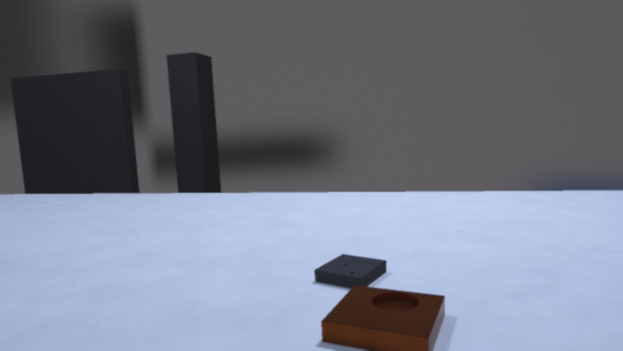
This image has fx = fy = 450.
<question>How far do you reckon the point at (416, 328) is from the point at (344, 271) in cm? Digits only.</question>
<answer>14.5</answer>
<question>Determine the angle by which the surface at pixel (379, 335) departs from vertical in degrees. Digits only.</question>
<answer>1</answer>
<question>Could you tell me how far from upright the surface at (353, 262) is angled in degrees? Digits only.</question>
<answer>90</answer>
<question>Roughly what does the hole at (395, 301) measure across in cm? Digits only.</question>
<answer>3.9</answer>
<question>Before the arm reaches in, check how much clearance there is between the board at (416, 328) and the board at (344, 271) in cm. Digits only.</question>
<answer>3.0</answer>
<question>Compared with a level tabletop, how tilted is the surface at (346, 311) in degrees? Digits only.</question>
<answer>0</answer>
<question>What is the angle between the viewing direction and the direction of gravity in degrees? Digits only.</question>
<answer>83</answer>
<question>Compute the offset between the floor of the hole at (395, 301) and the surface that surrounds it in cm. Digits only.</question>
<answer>0.7</answer>
